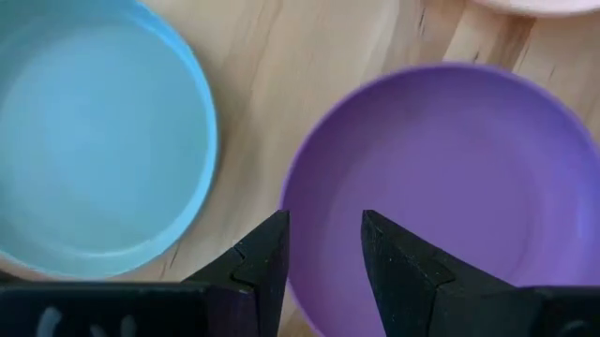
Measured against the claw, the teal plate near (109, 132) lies left.
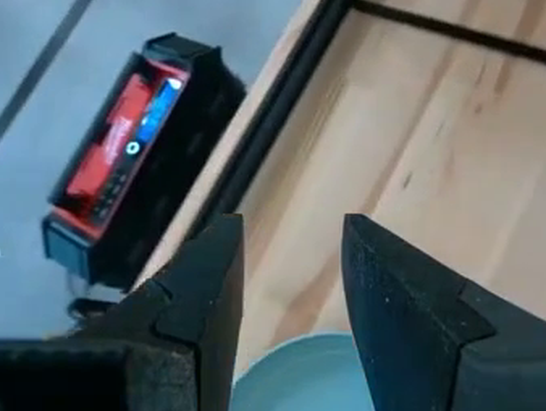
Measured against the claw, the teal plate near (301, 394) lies right.
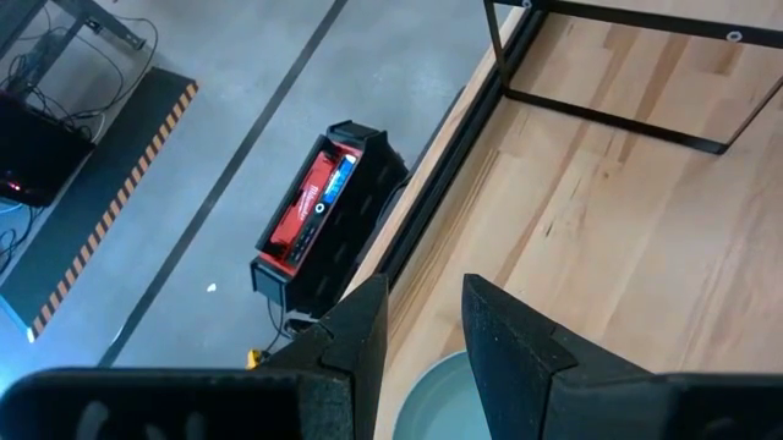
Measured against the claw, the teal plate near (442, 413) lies right.
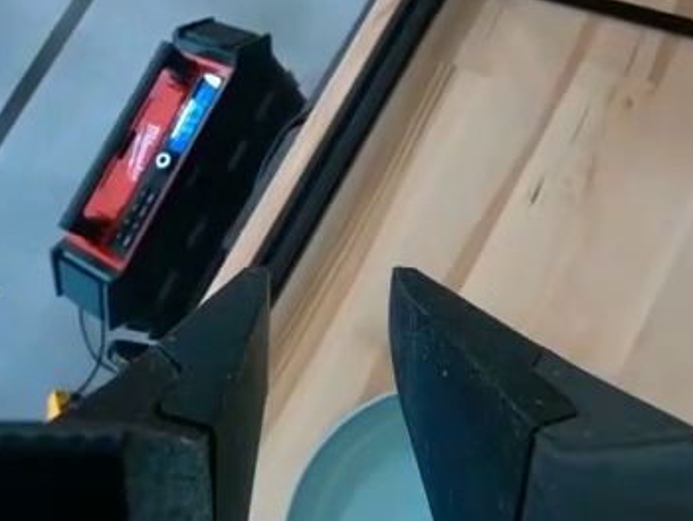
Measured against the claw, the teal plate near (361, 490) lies right.
